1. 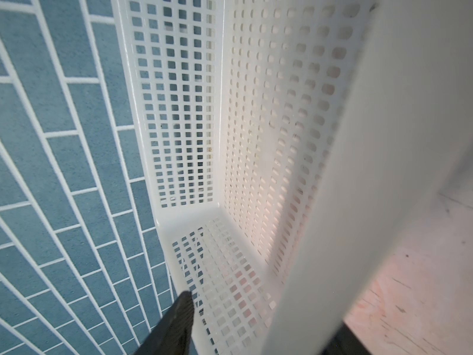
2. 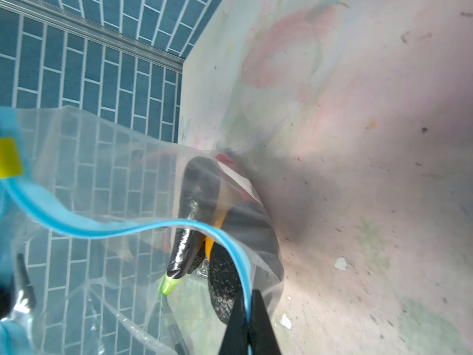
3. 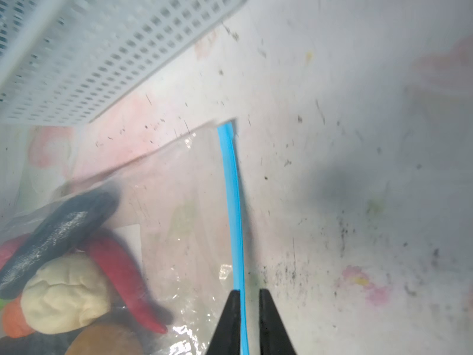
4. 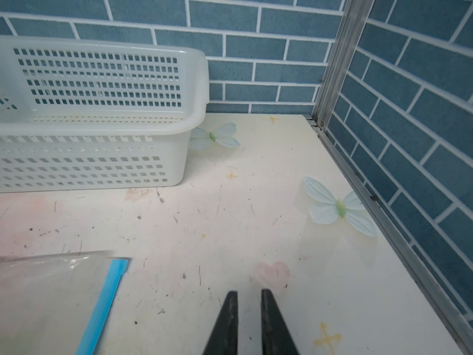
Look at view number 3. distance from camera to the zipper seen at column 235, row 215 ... 16 cm
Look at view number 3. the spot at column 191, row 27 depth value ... 20 cm
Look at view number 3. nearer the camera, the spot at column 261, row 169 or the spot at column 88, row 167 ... The spot at column 261, row 169
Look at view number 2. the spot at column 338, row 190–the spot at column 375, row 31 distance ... 12 cm
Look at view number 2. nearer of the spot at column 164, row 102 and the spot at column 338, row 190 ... The spot at column 338, row 190
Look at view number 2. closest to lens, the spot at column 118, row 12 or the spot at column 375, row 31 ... The spot at column 375, row 31
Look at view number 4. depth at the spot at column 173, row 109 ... 41 cm
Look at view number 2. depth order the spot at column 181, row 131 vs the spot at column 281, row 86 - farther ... The spot at column 181, row 131
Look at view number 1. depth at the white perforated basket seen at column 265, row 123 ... 22 cm
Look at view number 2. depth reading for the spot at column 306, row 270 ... 19 cm
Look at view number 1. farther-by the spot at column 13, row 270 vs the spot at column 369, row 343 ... 20 cm
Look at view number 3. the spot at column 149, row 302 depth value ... 21 cm
